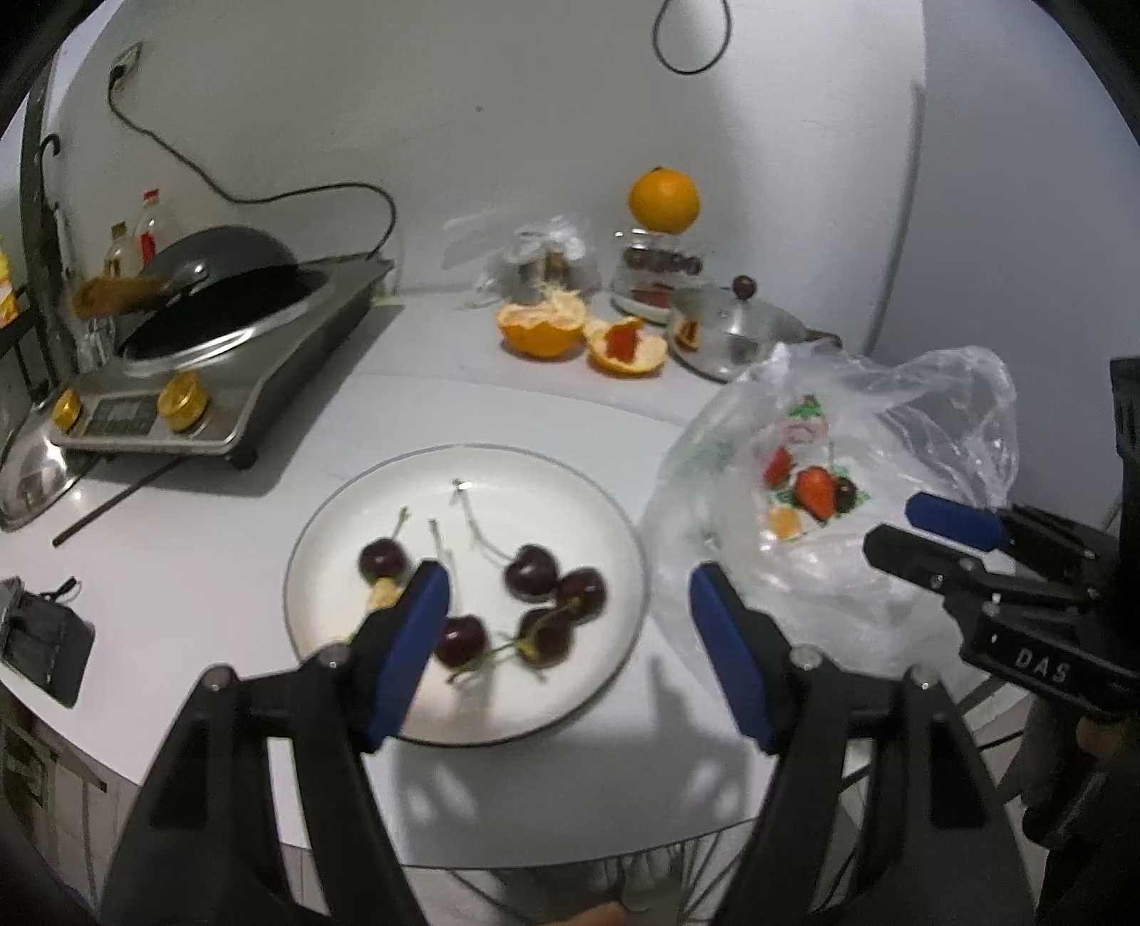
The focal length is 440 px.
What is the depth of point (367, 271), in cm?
46.0
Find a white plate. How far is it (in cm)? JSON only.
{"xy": [524, 496], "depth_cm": 26.4}
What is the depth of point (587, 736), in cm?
16.8
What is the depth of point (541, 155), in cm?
53.2
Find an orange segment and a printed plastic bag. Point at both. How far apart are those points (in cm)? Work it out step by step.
Orange segment: at (543, 329), depth ≈ 41.5 cm
Printed plastic bag: at (928, 422), depth ≈ 30.3 cm
Gap across the image ≈ 37.2 cm
Depth gap = 41.5 - 30.3 = 11.2 cm
Distance = √(gap across the image² + depth gap²) = √(37.2² + 11.2²) = 38.8 cm
